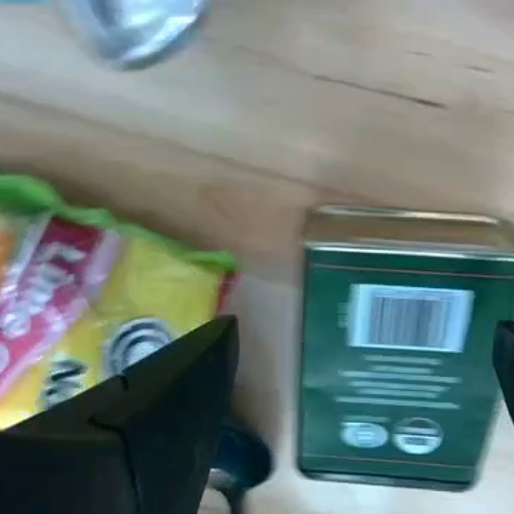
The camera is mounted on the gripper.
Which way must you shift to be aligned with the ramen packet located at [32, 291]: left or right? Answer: left
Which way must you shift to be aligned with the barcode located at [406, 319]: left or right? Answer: right
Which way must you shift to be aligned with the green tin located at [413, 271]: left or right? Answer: right
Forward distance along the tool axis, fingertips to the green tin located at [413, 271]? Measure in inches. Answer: 0.5 inches
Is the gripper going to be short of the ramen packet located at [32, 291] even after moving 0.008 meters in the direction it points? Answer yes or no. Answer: yes
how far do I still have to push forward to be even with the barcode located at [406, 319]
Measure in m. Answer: 0.014 meters
